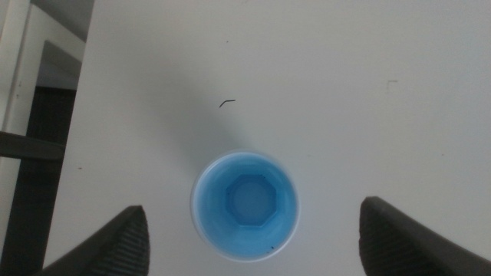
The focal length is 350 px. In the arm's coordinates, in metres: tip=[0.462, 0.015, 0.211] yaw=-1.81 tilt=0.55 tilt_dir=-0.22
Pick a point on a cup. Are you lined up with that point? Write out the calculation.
Cup: pixel (244, 203)
Going straight down, the gripper lands at: (254, 214)
Error right in the image ≈ -0.009 m
Error up in the image ≈ 0.009 m
Image right, in the arm's axes = (cos(yaw), sin(yaw)) = (cos(-1.81), sin(-1.81)) = (-0.237, -0.972)
Image up, in the arm's axes = (-sin(yaw), cos(yaw)) = (0.972, -0.237)
Move = error right · image right + error up · image up = -0.009 · (-0.237, -0.972) + 0.009 · (0.972, -0.237) = (0.011, 0.007) m
New position = tip + move = (0.462, 0.015) + (0.011, 0.007) = (0.473, 0.022) m
Length of the move = √(0.011² + 0.007²) = 0.013 m
Lined up (within 0.02 m)? 0.013 < 0.02, so yes
